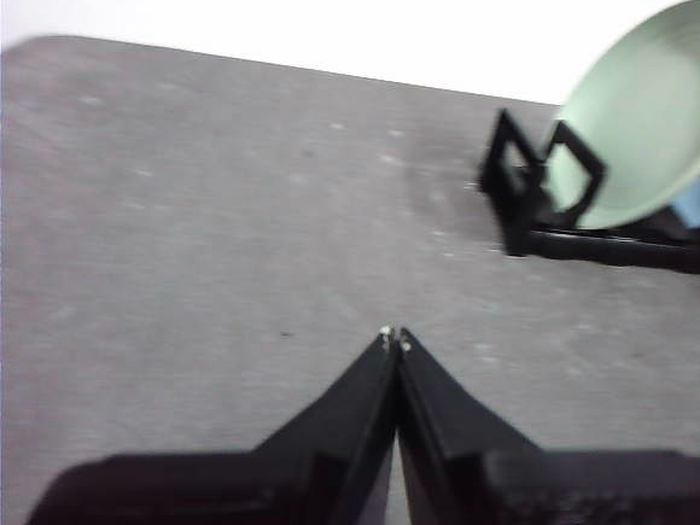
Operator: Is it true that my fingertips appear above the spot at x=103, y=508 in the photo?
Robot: Yes
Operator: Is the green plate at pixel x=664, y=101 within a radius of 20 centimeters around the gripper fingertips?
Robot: No
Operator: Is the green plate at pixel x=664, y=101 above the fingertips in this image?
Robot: Yes
